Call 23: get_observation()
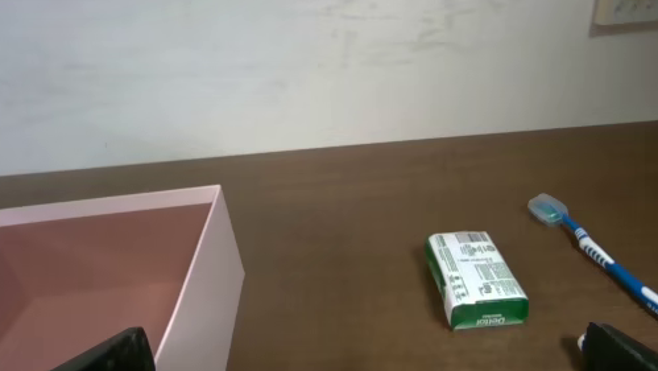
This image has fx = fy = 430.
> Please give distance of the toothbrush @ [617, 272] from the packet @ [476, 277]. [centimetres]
The distance is about 12.0 cm.
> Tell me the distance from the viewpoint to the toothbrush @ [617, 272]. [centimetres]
About 32.3 cm.
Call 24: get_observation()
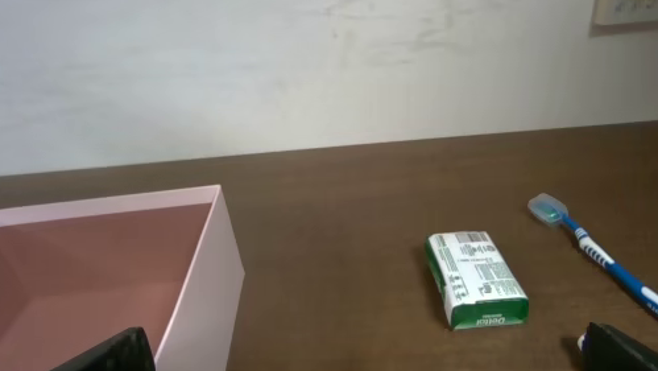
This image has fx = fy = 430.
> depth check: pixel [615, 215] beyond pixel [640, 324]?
yep
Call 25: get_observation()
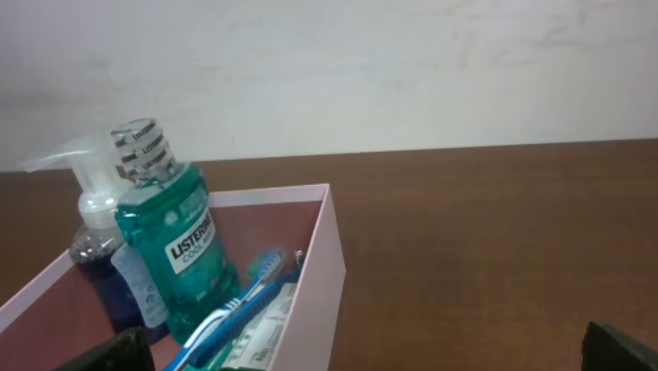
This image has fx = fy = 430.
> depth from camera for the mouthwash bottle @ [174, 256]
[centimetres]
I'd estimate 31.2 cm.
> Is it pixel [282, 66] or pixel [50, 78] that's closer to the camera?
Pretty sure it's pixel [282, 66].
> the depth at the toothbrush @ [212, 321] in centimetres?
I'd estimate 33.3 cm.
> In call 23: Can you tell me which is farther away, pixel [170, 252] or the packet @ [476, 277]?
The more distant is pixel [170, 252].
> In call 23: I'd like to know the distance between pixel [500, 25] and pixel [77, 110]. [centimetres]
approx 58.8 cm
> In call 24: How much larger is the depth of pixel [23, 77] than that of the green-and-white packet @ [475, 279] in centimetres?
by 28.5 cm
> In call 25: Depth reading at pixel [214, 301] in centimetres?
Looks like 34.3 cm.
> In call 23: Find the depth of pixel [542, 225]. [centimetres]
Looks like 40.7 cm.
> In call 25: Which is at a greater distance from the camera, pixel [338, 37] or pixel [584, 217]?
I think pixel [338, 37].
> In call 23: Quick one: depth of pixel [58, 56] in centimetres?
Pixel [58, 56] sits about 58.2 cm away.
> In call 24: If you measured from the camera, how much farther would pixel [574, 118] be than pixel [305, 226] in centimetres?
by 15.6 cm
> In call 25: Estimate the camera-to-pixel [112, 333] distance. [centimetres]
Estimated at 36.3 cm.
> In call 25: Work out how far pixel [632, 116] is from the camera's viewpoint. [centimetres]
Pixel [632, 116] sits about 53.2 cm away.
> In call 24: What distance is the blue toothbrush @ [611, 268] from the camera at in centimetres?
Its depth is about 33.0 cm.
